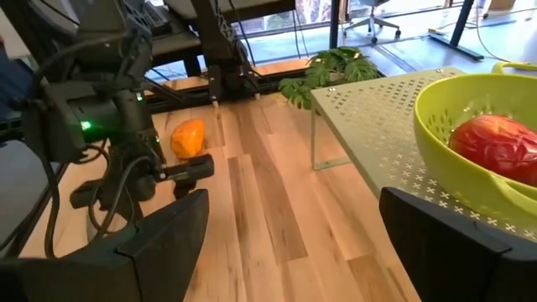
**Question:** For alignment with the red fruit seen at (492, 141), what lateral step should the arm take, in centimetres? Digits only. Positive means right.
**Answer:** +14.3

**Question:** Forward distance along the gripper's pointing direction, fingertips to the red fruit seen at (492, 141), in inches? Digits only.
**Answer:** 3.3

